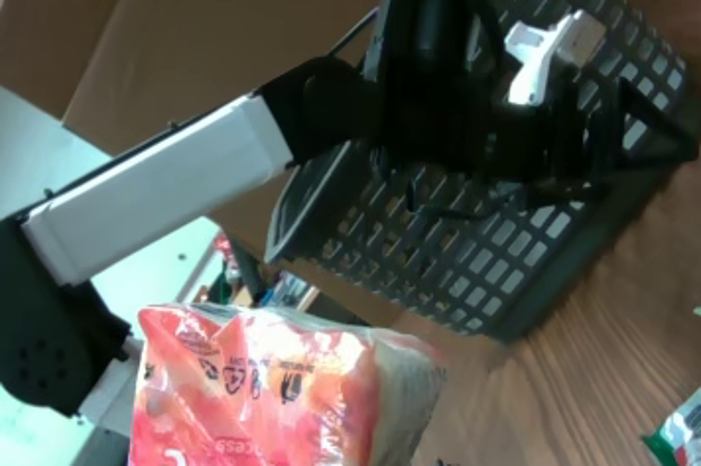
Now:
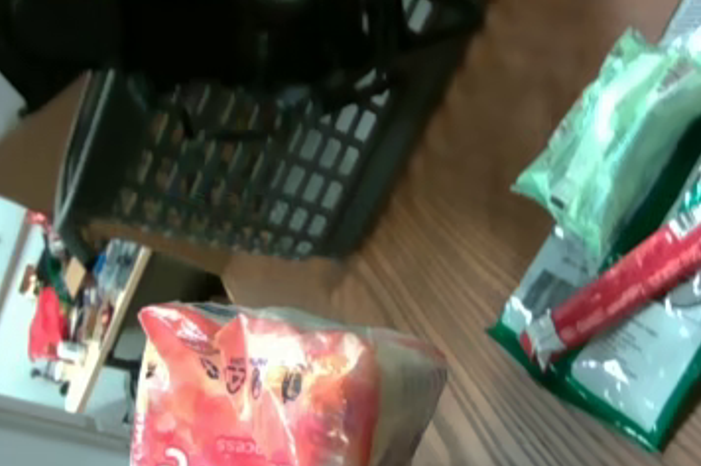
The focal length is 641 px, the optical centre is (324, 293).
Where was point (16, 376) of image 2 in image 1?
hidden
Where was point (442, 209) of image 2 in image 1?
[618, 316]
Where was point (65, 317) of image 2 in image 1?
hidden
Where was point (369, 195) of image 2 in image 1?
[547, 289]
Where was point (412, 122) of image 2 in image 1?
[605, 231]
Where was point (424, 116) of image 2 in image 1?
[617, 227]
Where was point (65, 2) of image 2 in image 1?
[344, 88]
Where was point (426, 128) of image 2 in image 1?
[617, 238]
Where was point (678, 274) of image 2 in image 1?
out of view
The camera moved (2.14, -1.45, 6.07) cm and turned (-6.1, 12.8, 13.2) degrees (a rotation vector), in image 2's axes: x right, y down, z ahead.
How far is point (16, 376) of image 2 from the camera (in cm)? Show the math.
Match in image 1: hidden, so can't triangulate
Estimated depth ~ 272.3 cm
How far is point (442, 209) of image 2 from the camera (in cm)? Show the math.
Match in image 1: (618, 316)
Lens distortion: small
With the camera's turn undone = (618, 316) rotated by (6.1, -12.8, -13.2) degrees = (451, 201)
Shift in x = 451 - 442 = 9 px, too small to triangulate
Estimated depth ~ 54.9 cm
